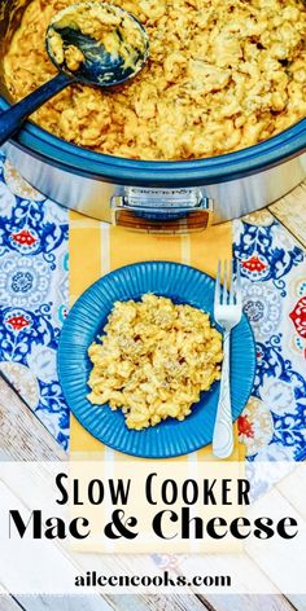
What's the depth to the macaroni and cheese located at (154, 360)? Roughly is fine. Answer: 1.5 m
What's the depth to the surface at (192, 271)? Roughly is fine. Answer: 1.5 m
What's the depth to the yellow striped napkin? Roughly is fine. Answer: 1.6 m
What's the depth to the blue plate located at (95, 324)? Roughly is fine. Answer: 1.5 m
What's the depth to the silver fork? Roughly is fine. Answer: 1.5 m
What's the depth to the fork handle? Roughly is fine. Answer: 1.5 m
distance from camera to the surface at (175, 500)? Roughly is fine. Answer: 1.5 m
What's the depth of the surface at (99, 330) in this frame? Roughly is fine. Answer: 1.5 m
